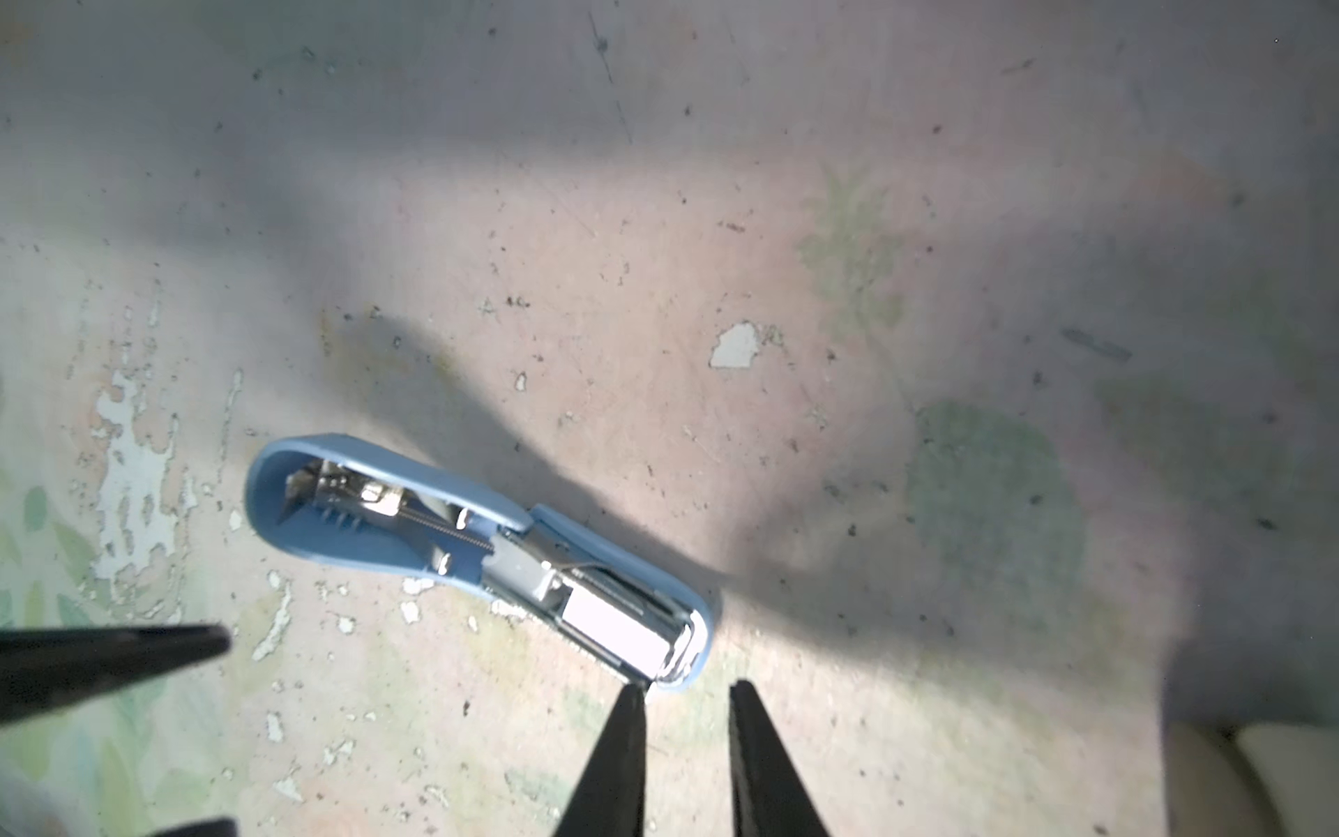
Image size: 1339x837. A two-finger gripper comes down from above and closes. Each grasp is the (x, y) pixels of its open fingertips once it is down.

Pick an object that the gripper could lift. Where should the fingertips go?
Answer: [[411, 612], [533, 395]]

